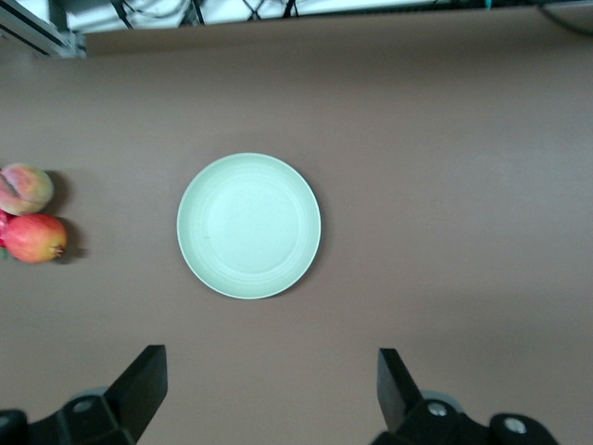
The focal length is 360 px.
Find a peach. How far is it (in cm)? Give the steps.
Pixel: (25, 185)
Edges: (26, 164), (26, 213)
Size in pixels = 213 − 164 = 49 px
True size ≈ 7.7 cm
Depth = focal length × true size ÷ size in pixels = 360 × 7.7 ÷ 49 = 56.6 cm
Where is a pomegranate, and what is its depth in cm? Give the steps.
Pixel: (35, 238)
Edges: (35, 214), (35, 262)
Size in pixels = 262 − 214 = 48 px
True size ≈ 7.5 cm
Depth = focal length × true size ÷ size in pixels = 360 × 7.5 ÷ 48 = 56.2 cm
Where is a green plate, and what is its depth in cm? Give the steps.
Pixel: (250, 218)
Edges: (197, 174), (300, 277)
Size in pixels = √((300 − 197)² + (277 − 174)²) = 146 px
True size ≈ 22.9 cm
Depth = focal length × true size ÷ size in pixels = 360 × 22.9 ÷ 146 = 56.5 cm
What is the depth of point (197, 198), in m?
0.58
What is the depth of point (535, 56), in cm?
54.7
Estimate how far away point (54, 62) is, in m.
0.60
